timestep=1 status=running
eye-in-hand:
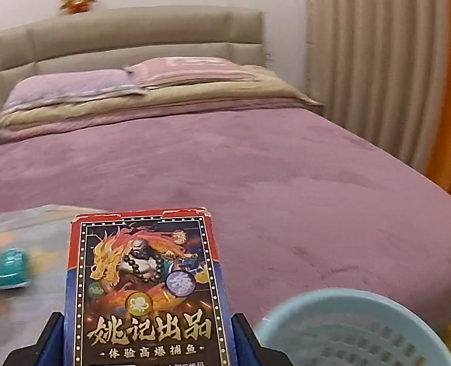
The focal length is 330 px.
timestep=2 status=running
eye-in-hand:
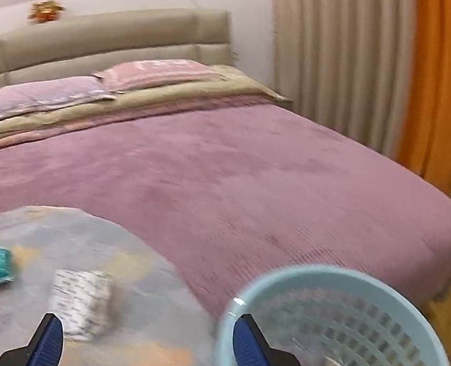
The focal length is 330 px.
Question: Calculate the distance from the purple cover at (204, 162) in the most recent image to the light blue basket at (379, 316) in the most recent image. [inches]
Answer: 32.0

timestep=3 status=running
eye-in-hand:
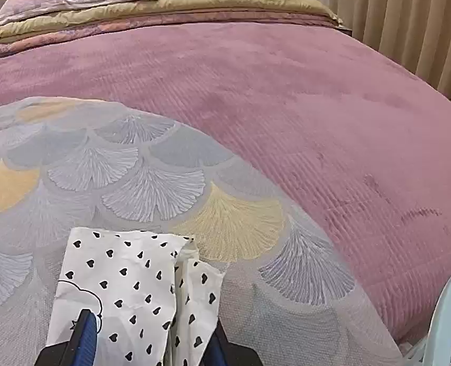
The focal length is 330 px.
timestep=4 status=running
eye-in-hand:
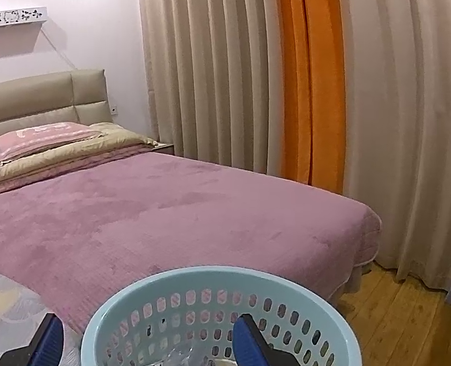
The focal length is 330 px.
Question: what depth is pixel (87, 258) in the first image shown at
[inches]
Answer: 4.5

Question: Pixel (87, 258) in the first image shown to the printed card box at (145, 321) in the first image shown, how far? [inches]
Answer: 1.4

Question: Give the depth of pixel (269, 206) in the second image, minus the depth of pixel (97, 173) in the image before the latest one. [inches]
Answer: 26.9

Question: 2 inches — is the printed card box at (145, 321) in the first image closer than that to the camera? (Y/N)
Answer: N

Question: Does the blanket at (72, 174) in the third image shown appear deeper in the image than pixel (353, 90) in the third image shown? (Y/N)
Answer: N

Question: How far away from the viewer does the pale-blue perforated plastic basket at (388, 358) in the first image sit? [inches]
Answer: 13.7

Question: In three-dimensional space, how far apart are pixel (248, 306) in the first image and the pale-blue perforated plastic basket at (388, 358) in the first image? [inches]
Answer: 10.8

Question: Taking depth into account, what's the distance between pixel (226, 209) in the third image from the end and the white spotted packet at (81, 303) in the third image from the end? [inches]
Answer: 22.8

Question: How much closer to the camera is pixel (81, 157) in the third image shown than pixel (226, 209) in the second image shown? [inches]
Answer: 25.2

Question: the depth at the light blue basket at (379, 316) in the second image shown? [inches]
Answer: 14.7

